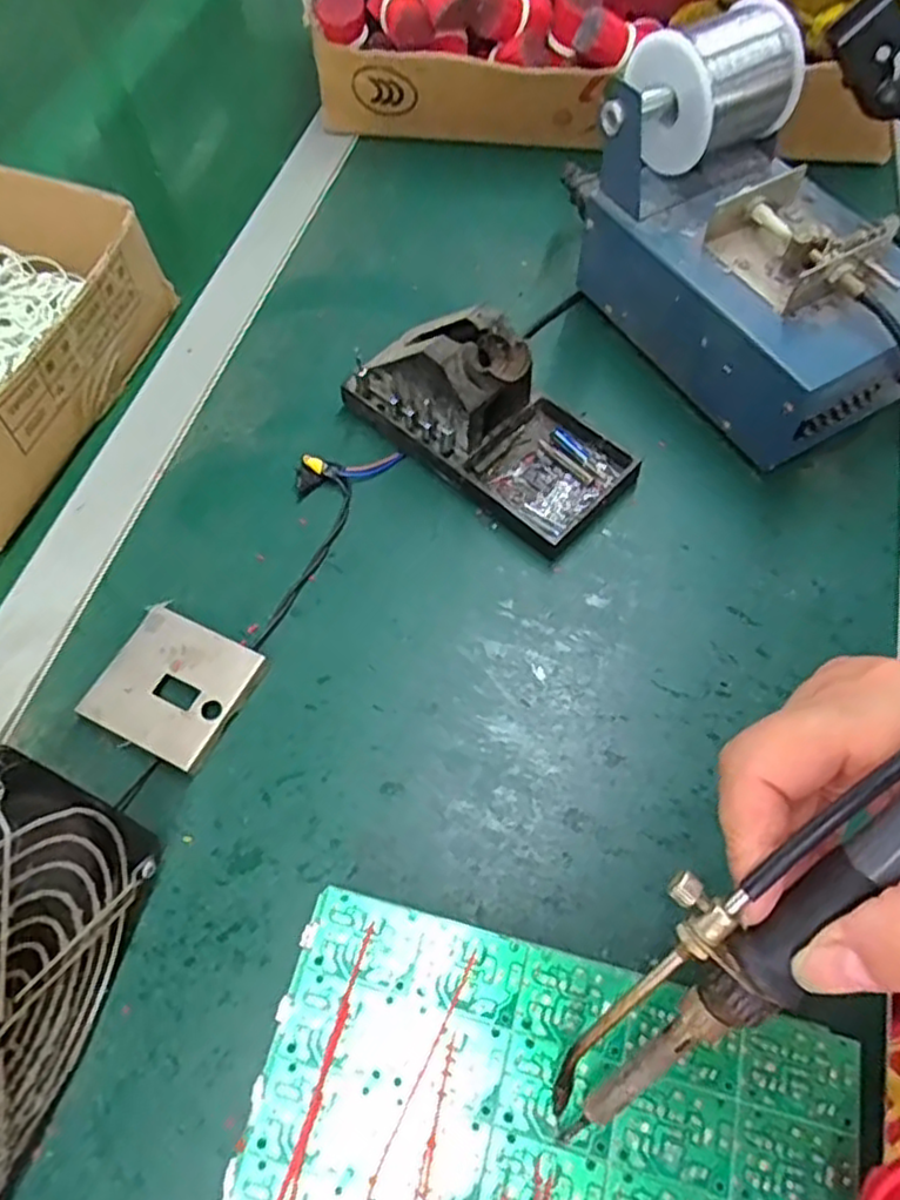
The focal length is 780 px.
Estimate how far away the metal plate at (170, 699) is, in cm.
37.6
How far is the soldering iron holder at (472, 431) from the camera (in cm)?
42.0
